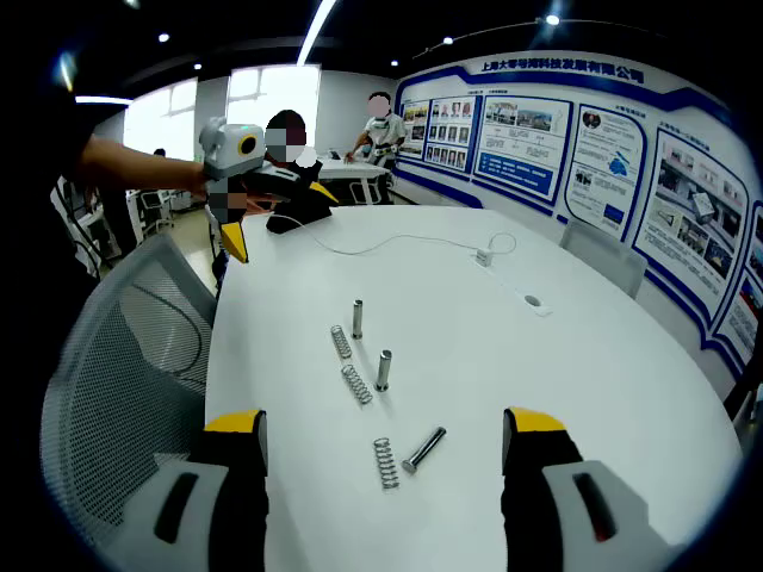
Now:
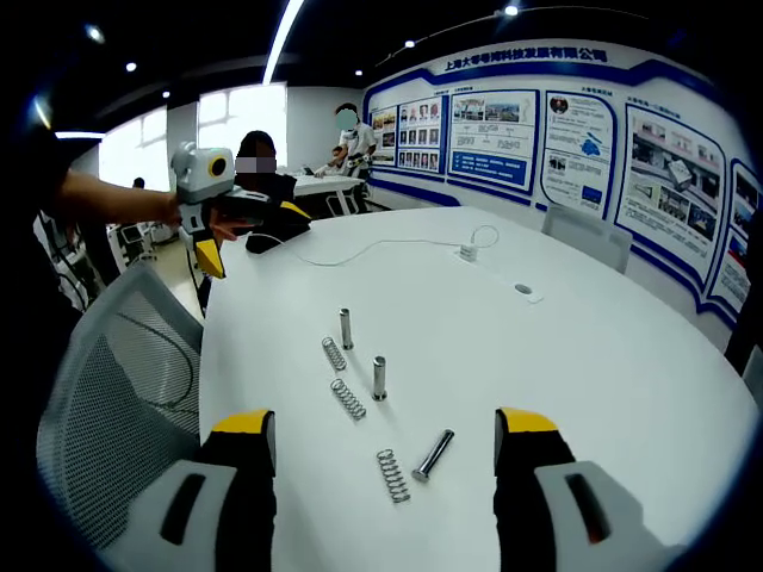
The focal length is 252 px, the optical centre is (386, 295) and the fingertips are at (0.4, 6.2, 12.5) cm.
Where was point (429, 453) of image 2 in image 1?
[420, 446]
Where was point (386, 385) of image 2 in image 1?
[389, 378]
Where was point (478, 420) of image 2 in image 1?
[472, 421]
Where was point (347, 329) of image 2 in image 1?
[358, 319]
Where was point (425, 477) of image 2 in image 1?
[413, 468]
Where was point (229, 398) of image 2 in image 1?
[237, 376]
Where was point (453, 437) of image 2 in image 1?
[445, 434]
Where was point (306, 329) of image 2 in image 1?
[318, 315]
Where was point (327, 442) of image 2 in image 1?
[328, 425]
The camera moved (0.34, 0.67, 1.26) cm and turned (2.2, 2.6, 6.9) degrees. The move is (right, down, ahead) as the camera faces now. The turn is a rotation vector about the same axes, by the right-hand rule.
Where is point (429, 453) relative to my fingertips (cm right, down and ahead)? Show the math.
Same point in image 1: (420, 446)
Lens distortion: too large to triangulate
Estimated depth ~ 19.6 cm
Right of the camera ~ 4.0 cm
Down from the camera ~ 14.5 cm
From the fingertips = (right, down, depth) - fingertips = (4.0, 14.5, 19.6) - (0.4, 6.2, 12.5) = (3.6, 8.3, 7.1) cm
Between the fingers? no
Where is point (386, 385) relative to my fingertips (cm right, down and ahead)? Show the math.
Same point in image 1: (389, 378)
Lens distortion: small
With the camera's turn undone = (389, 378) rotated by (-2.2, -2.6, -6.9) degrees = (388, 389)
Parallax in y = 389 - 385 = 4 px, too small to triangulate
Estimated depth ~ 27.8 cm
Right of the camera ~ 0.1 cm
Down from the camera ~ 10.4 cm
From the fingertips = (right, down, depth) - fingertips = (0.1, 10.4, 27.8) - (0.4, 6.2, 12.5) = (-0.3, 4.2, 15.3) cm
Between the fingers? no
